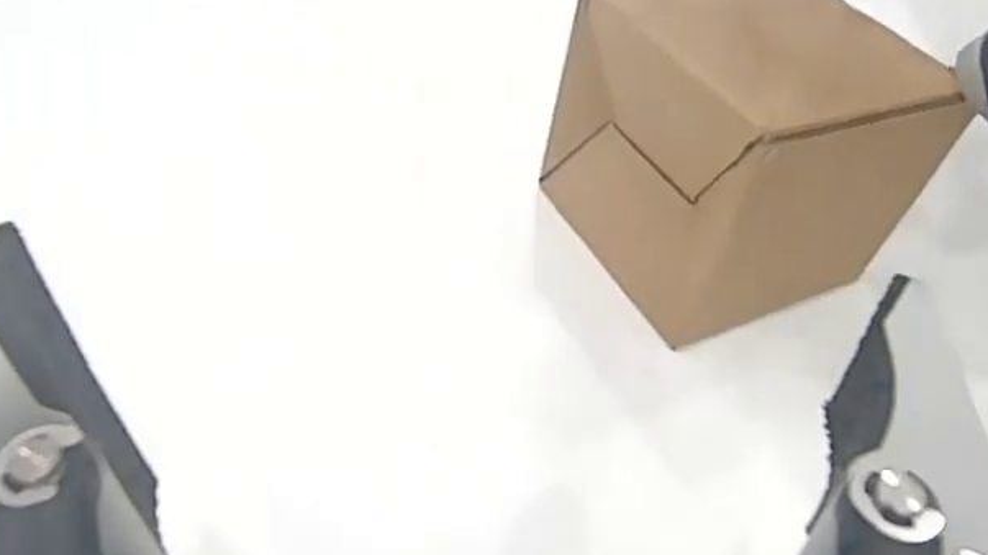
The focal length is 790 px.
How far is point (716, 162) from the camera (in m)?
0.201
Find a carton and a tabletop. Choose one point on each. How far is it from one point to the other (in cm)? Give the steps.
Carton: pixel (739, 139), depth: about 19.2 cm
Tabletop: pixel (136, 28), depth: about 33.3 cm
Gap across the image: about 22.2 cm
Depth gap = 33.3 - 19.2 = 14.1 cm
Straight-line distance = sqrt(gap across the image^2 + depth gap^2) = sqrt(22.2^2 + 14.1^2) = 26.3 cm
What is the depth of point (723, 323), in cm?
24.0
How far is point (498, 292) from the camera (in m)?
0.247
